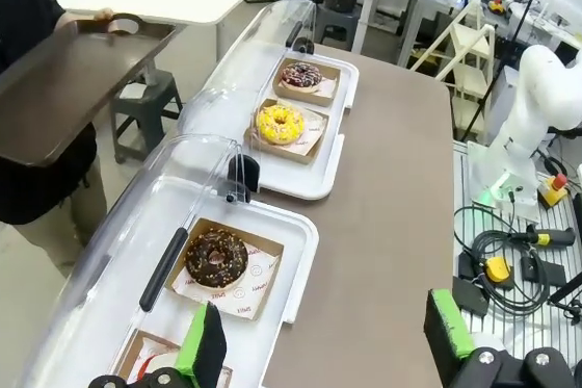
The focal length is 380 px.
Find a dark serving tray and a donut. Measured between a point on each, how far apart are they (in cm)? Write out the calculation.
Dark serving tray: pixel (50, 94), depth ≈ 49.7 cm
Donut: pixel (216, 256), depth ≈ 54.9 cm
Difference in the image plane ≈ 36.8 cm
Depth difference = 54.9 - 49.7 = 5.2 cm
Straight-line distance = √(difference in the image plane² + depth difference²) = √(36.8² + 5.2²) = 37.2 cm
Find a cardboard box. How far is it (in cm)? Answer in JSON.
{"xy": [329, 73], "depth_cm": 89.2}
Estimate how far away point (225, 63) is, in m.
0.639
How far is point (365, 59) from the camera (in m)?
0.986
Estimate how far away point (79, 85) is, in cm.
51.9
